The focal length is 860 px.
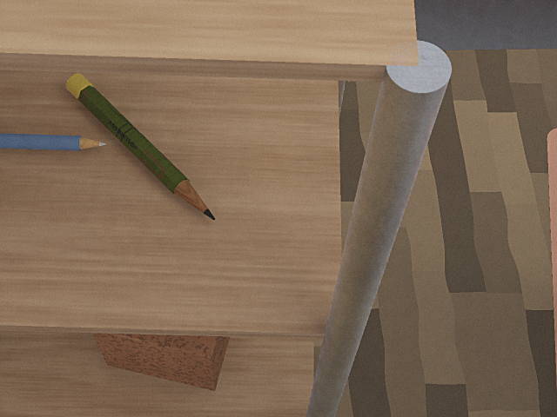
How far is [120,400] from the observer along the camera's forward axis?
0.577 m

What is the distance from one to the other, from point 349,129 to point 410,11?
466 mm

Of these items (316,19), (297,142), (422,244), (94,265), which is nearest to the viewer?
(316,19)

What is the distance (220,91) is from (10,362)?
0.260 meters

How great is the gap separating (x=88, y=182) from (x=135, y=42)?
0.712ft

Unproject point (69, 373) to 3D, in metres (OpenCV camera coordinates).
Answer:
(-0.142, 0.112, 0.585)

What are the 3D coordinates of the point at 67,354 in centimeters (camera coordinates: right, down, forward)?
(-14.4, 10.0, 59.1)

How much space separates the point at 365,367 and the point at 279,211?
0.216 meters

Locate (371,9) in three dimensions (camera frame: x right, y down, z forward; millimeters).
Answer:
(24, -53, 228)

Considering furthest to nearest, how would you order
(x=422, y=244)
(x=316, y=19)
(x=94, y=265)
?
(x=422, y=244) → (x=94, y=265) → (x=316, y=19)

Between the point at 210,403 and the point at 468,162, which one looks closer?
the point at 210,403

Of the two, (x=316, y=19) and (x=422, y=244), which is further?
(x=422, y=244)

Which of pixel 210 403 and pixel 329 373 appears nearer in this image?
pixel 329 373

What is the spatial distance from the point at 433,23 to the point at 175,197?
4.148 ft

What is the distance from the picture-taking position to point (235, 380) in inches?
23.05

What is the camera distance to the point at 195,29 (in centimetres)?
22.3

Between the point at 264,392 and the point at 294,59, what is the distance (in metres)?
0.398

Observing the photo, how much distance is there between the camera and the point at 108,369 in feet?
1.924

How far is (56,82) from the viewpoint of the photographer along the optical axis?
45.6 centimetres

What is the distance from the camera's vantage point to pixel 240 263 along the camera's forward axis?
0.410m

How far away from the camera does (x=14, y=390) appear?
1.896 ft

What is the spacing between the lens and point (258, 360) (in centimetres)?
59.3

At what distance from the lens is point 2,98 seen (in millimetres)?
450
